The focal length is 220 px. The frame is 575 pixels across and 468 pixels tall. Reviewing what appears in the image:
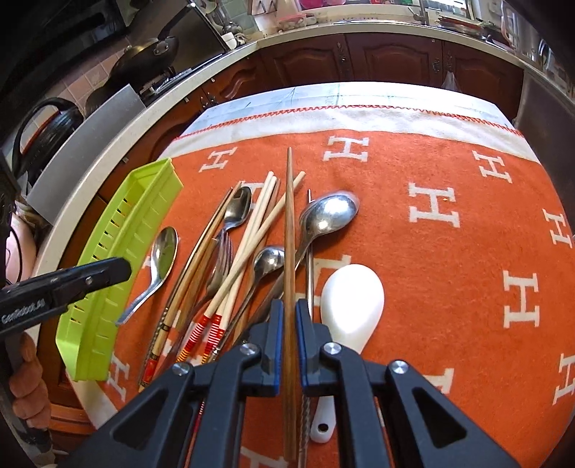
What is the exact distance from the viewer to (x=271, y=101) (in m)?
0.351

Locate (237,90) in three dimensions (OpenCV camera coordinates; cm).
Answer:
(-17.6, -54.9, 60.6)

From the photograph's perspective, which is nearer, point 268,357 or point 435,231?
point 268,357

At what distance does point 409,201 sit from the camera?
0.529 feet

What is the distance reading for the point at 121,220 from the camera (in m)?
0.272

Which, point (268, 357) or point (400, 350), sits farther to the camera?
point (400, 350)

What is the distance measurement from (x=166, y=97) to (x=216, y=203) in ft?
1.299

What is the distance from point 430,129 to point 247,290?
0.893ft

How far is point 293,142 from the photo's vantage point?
0.246m

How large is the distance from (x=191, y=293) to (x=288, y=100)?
0.355 meters

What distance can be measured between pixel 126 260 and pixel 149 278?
7.6 centimetres

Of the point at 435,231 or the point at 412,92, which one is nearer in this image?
the point at 435,231

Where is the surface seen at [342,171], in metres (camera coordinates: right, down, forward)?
(0.052, -0.073, 0.197)

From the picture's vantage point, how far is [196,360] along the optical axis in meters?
0.146

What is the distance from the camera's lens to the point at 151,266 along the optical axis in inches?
7.93

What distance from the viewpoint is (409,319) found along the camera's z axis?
0.121m

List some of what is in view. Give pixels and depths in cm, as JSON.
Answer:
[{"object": "dark wooden chopstick", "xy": [289, 230], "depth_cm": 14.6}, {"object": "white plastic spoon", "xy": [354, 302], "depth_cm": 12.3}]

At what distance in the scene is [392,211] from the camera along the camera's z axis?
0.162 meters
